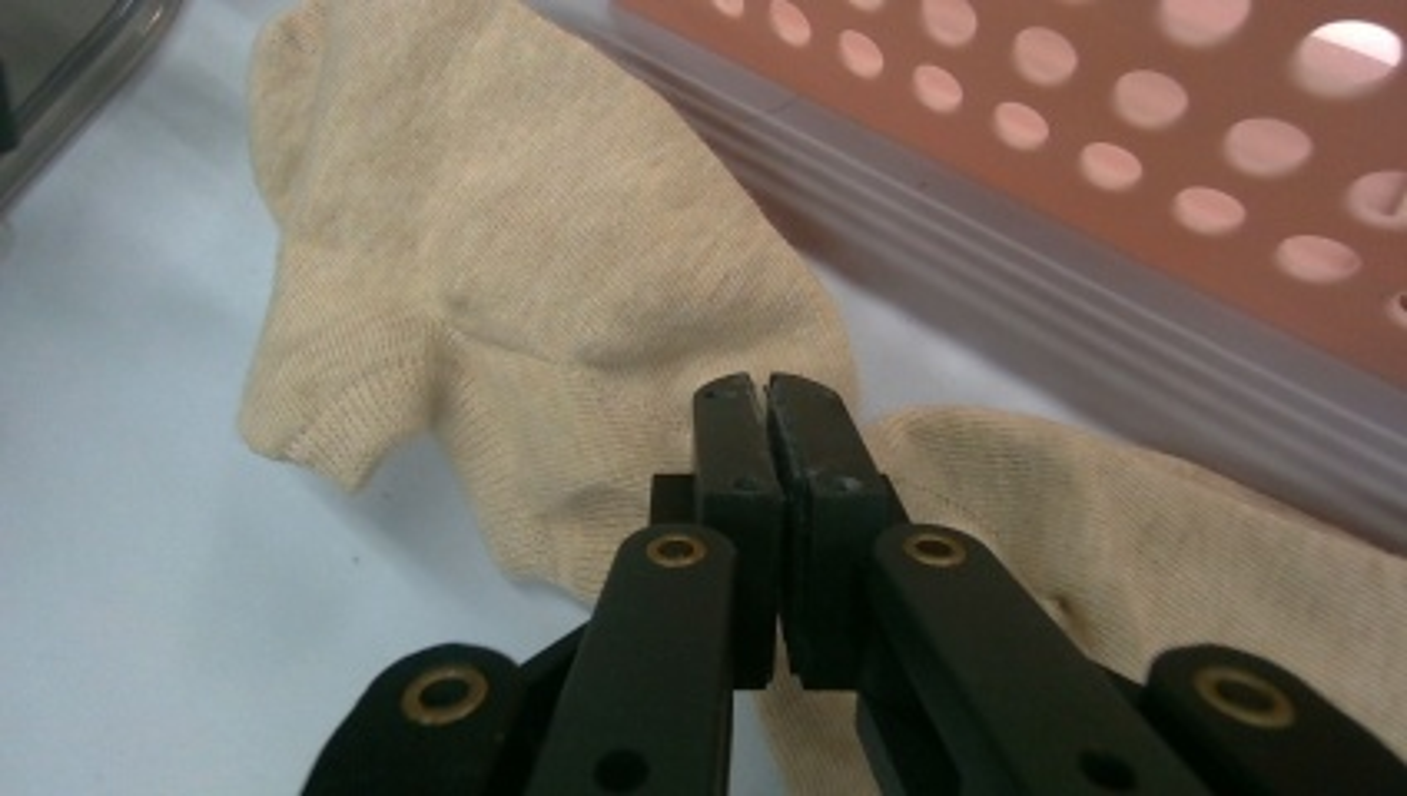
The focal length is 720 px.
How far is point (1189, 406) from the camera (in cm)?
12.0
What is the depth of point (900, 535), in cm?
7.1
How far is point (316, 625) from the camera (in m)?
0.136
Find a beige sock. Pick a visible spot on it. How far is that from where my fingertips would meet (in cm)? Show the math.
Where the fingertips would meet: pixel (758, 439), depth ~ 11.2 cm
Beige sock: pixel (539, 270), depth ~ 11.2 cm
Ahead = object depth - fingertip depth = 11.2 - 11.2 = 0.0 cm
Right of the fingertips ~ -3.4 cm
Down from the fingertips ~ -2.6 cm
Total distance = sqrt(ahead**2 + right**2 + down**2) = sqrt(0.0**2 + (-3.4)**2 + (-2.6)**2) = 4.3 cm
